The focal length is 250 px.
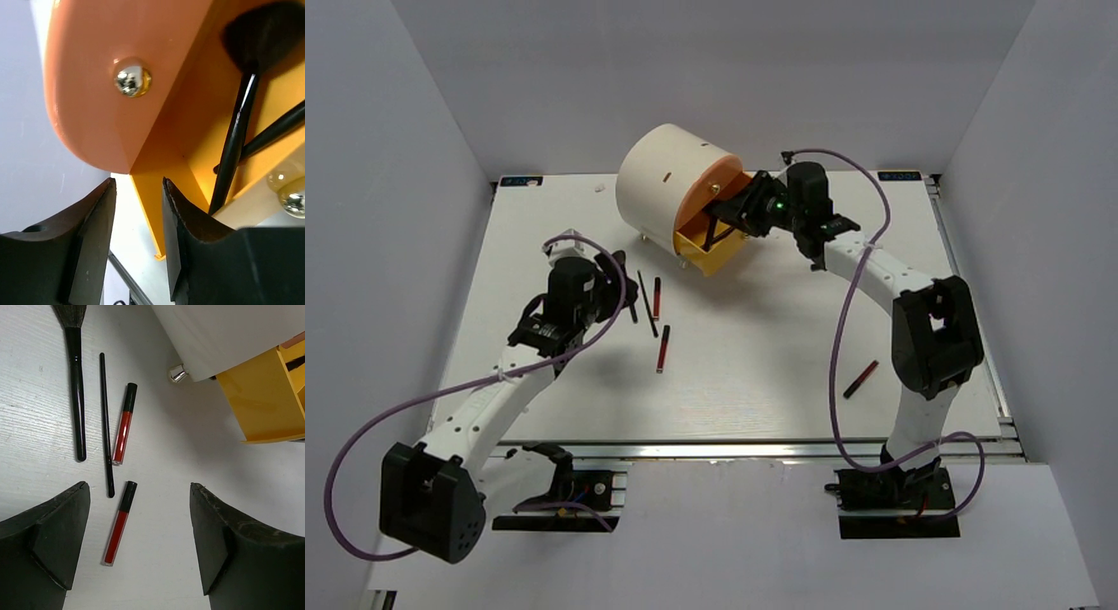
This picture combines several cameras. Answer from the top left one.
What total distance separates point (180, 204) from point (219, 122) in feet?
0.492

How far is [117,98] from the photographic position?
0.161 metres

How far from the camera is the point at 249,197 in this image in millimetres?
135

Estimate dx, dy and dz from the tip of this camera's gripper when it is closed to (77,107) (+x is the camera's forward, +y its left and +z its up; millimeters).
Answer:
(8, 39, 47)

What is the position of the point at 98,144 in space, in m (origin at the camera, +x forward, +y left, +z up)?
(0.190, 0.042, 0.006)

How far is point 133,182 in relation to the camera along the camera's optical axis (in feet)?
0.765

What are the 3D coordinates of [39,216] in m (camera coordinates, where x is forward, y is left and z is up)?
(0.701, 0.322, -0.183)

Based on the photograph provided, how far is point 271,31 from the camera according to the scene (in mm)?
175

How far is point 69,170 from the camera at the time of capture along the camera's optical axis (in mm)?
726

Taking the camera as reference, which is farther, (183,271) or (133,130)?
(133,130)

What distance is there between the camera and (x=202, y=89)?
0.246 meters

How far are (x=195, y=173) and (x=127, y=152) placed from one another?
3.56 inches

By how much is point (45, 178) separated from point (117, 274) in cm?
34.7

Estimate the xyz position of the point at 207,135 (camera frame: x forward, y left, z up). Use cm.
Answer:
(24.7, -5.4, 1.7)

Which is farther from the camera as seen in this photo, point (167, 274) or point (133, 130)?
point (167, 274)

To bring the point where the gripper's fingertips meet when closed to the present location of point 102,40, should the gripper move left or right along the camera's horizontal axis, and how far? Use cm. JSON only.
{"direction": "left", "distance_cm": 1.8}

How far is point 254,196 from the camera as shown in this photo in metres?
0.137

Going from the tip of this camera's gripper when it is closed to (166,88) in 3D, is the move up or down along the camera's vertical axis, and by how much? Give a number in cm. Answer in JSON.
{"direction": "up", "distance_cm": 6.2}

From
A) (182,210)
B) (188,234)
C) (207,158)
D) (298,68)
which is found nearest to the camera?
(188,234)

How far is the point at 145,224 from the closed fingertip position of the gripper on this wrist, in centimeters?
45.2

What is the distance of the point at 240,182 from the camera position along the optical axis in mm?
217

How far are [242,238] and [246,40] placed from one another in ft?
0.640

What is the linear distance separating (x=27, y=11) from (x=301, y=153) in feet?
2.398

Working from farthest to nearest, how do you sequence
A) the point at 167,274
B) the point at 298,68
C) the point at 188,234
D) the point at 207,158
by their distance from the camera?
the point at 167,274
the point at 207,158
the point at 298,68
the point at 188,234

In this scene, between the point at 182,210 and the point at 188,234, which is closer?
the point at 188,234

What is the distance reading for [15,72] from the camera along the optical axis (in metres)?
0.625

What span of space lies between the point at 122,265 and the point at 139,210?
224 mm
